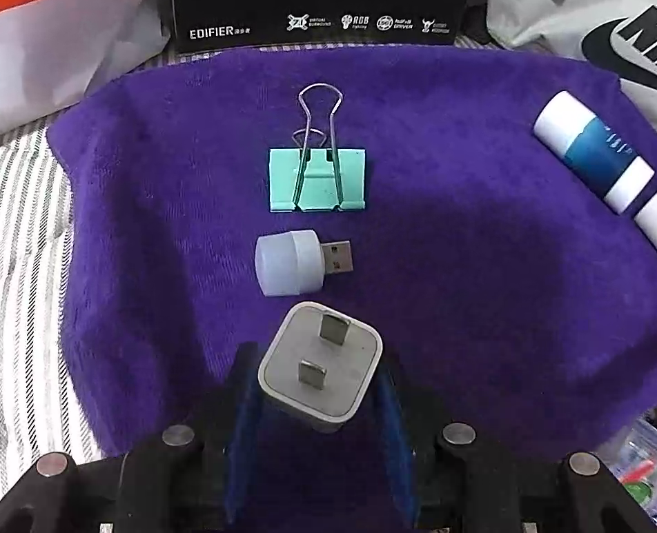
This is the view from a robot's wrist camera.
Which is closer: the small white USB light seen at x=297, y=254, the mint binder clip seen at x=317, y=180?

Closer: the small white USB light

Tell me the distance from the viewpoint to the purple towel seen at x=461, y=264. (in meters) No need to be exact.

Close to 0.18 meters.

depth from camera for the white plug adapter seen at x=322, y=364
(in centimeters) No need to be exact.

The depth is 10 centimeters.

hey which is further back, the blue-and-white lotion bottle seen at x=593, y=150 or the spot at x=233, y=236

Farther: the blue-and-white lotion bottle seen at x=593, y=150

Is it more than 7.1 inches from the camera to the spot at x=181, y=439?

no

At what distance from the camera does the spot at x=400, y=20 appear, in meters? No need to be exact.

Its depth is about 0.26 meters.

